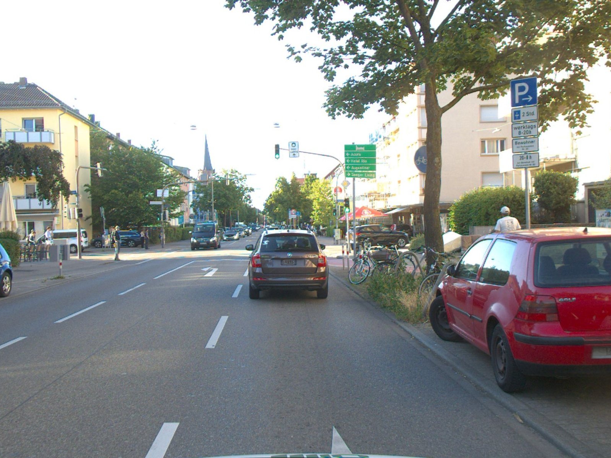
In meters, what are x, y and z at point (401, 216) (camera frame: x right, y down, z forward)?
(10.05, -1.23, 64.98)

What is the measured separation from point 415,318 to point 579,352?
4.94 metres

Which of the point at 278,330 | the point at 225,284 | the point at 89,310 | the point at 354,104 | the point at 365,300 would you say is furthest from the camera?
the point at 225,284

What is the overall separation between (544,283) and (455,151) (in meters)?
50.3

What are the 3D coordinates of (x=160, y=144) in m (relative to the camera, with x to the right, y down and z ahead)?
(-14.62, -8.14, 61.59)

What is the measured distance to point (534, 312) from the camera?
523 centimetres

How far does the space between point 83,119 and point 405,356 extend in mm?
58347

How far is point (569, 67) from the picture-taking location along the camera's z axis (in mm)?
10926

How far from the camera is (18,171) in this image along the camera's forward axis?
86.5 feet

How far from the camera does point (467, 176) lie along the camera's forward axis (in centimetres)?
5383

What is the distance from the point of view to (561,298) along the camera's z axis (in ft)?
17.1

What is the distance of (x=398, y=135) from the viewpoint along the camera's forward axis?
6526 centimetres

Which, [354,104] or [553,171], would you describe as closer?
[354,104]

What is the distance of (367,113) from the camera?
13842 mm

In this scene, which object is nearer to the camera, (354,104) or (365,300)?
(365,300)

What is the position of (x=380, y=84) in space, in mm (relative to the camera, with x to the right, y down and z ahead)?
(1491, -2761, 12386)

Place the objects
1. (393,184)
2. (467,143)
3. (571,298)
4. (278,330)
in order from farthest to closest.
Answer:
(393,184) > (467,143) > (278,330) > (571,298)

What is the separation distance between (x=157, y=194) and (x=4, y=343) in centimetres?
4583

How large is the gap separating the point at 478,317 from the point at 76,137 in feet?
193

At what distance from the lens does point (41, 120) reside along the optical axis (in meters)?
54.2

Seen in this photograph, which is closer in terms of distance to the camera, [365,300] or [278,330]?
[278,330]

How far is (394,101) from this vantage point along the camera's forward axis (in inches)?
468

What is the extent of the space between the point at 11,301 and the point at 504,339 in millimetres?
12604
